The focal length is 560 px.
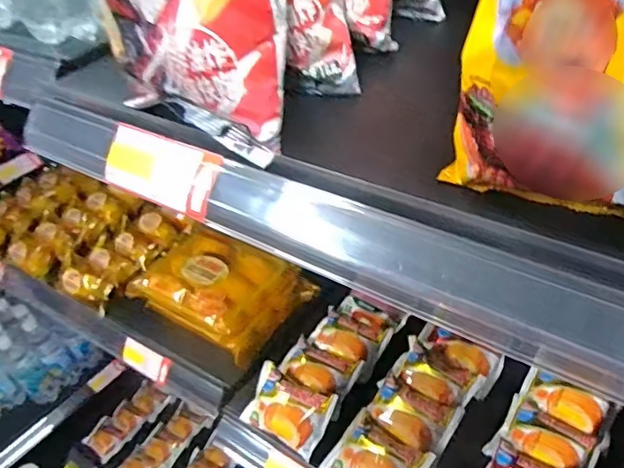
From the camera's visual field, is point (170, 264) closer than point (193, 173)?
No

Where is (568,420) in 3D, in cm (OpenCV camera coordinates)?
(27.5, 20.0, 55.5)

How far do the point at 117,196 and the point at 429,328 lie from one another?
645 millimetres

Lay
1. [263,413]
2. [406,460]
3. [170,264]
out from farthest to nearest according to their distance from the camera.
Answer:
[170,264] > [263,413] > [406,460]

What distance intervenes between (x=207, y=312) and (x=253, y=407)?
0.140 metres

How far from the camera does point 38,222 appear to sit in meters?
1.056

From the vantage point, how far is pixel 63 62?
1.518 ft

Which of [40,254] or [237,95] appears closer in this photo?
[237,95]

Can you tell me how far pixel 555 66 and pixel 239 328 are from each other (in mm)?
606

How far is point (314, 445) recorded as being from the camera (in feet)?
2.024

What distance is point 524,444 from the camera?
534 millimetres

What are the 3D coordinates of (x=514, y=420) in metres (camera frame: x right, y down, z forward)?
(0.218, 0.201, 0.565)

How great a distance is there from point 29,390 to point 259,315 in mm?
1006

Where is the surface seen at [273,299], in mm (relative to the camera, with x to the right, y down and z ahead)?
(-49, 90, 754)

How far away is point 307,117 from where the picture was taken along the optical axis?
0.364 metres

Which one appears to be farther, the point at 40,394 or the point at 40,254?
the point at 40,394

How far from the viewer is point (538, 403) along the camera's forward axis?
1.881 feet

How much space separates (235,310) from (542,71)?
1.952ft

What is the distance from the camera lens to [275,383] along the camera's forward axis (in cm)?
65.6

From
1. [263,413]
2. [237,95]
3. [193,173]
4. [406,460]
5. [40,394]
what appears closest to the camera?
[237,95]

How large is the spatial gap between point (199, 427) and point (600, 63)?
4.312 feet

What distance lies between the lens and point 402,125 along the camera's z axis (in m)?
0.393

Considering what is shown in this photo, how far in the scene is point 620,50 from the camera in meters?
0.164
